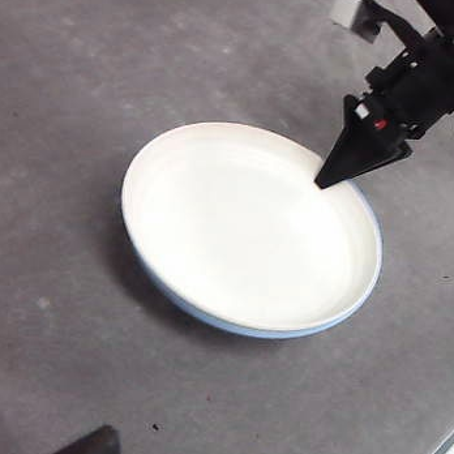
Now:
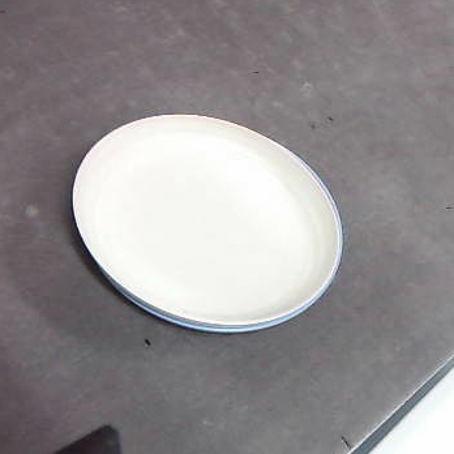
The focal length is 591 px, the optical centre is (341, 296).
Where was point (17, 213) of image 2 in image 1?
[29, 306]
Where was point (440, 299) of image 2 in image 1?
[442, 368]
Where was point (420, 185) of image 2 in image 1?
[417, 257]
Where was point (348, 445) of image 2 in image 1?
out of view
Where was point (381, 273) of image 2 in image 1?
[383, 345]
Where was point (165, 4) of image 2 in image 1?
[168, 99]
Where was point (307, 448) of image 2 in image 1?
out of view
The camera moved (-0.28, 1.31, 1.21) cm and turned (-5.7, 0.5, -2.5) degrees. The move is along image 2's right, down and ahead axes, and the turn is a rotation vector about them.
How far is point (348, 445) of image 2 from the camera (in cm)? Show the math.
Match in image 1: out of view, so can't triangulate
Estimated depth ≈ 42.8 cm
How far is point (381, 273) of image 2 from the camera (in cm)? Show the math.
Match in image 1: (383, 345)
Lens distortion: small
With the camera's turn undone = (383, 345) rotated by (5.7, -0.5, 2.5) degrees = (377, 288)
Disparity in y = 288 - 273 = 15 px
Pixels from centre = 288 - 296 = -8 px
Depth = (focal length · move down - pixels from centre · move ahead) / disparity = (591 · 1.31 - (-8) · 1.21) / 15 = (774.21 - (-9.68)) / 15 = 783.89 / 15 = 52.3 cm
